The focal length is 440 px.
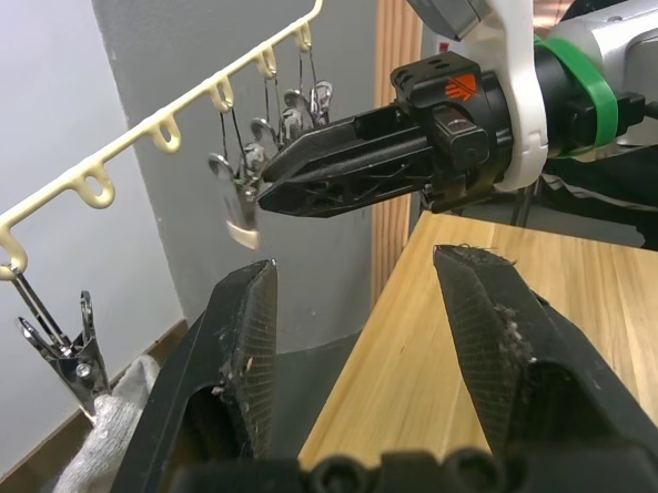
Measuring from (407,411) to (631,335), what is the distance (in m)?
0.24

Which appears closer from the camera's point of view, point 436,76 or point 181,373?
point 181,373

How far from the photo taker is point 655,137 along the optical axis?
18.6 cm

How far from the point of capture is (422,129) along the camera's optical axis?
0.557 ft

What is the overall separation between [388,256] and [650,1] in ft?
1.38

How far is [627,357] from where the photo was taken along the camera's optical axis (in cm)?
40.1

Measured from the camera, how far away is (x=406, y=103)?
0.17 meters

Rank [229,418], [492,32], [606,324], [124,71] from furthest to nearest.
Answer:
[124,71]
[606,324]
[492,32]
[229,418]

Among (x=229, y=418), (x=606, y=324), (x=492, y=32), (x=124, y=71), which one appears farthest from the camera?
(x=124, y=71)

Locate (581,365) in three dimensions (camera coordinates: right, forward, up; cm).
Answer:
(3.7, 6.4, -1.8)

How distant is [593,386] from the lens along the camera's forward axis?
0.204 ft

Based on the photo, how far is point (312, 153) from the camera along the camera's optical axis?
178mm

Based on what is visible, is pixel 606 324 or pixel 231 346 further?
pixel 606 324

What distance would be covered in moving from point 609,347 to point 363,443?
25.7cm

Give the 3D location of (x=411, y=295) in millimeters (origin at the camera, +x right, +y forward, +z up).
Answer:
(90, 479, -53)

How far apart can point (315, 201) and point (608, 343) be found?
15.10 inches

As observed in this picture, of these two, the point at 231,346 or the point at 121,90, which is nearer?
the point at 231,346

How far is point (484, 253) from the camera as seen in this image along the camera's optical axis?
9.2 centimetres

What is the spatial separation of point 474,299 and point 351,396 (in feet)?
1.06

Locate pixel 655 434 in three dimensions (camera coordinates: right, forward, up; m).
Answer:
(0.045, 0.060, -0.026)

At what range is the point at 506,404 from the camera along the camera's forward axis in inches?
2.75

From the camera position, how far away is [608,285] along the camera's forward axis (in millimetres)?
477

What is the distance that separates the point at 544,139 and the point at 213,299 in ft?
0.49
